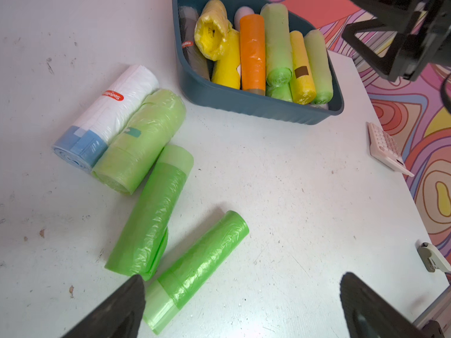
measured fingertip distance to the pale green roll @ (283, 90) (centimeters) = 35.6
the long bright green roll @ (273, 11) distance to camera (centimeters) = 37.7
the long bright green roll @ (273, 11) side relative to gripper (left/right) = right
